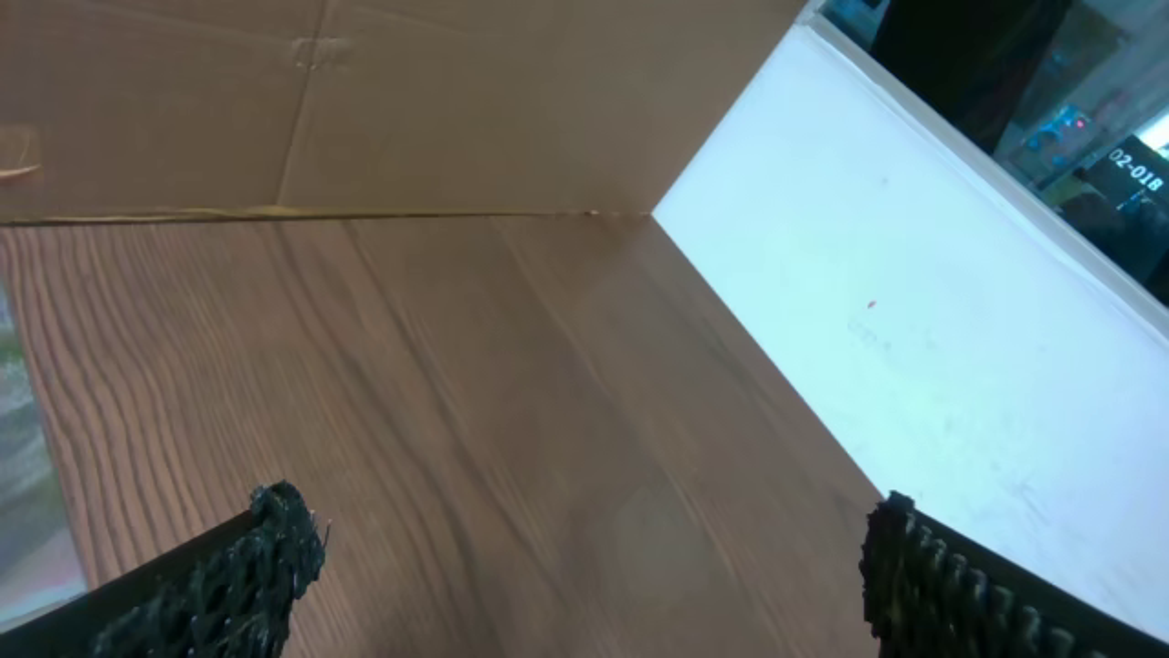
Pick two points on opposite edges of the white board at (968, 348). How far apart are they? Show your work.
Actual size ≈ 38.0 cm
Opposite edges: (865, 472), (1069, 229)
Size in pixels = √((1069 − 865)² + (472 − 229)²) = 317 px
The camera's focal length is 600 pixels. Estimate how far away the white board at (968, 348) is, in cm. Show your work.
Depth = focal length × actual size / size in pixels = 600 × 38.0 / 317 = 71.9 cm
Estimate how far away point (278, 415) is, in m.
0.447
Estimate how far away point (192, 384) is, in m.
0.429
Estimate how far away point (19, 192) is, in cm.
42.8
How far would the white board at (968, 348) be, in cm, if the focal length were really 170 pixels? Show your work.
Depth = focal length × actual size / size in pixels = 170 × 38.0 / 317 = 20.4 cm
